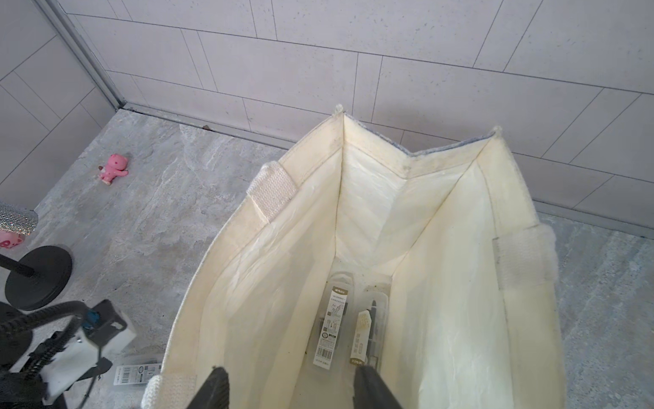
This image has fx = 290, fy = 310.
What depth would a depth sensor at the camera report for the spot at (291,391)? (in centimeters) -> approx. 38.3 cm
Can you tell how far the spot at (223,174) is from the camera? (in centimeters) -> approx. 59.0 cm
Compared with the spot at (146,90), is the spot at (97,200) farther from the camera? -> no
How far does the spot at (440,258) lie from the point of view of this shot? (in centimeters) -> approx. 29.8 cm
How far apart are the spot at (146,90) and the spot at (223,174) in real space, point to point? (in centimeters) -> approx. 29.2 cm
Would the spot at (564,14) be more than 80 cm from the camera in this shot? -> no
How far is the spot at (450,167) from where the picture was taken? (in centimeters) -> approx. 26.7 cm
